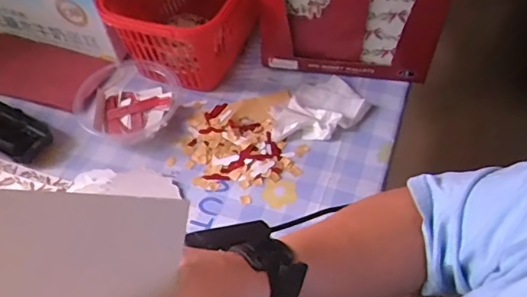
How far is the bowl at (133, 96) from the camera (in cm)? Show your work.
Endpoints: (74, 101), (178, 101)
Physical size ≈ 12.0 cm
Apparent size = 178 - 74 = 104 px
Focal length ≈ 480 px
Depth = focal length * physical size / apparent size = 480 * 12.0 / 104 = 55.4 cm
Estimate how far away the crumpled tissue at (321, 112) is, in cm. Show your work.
Endpoints: (272, 139), (357, 93)
Physical size ≈ 11.0 cm
Apparent size = sqrt((357 - 272)^2 + (139 - 93)^2) = 97 px
Depth = focal length * physical size / apparent size = 480 * 11.0 / 97 = 54.4 cm
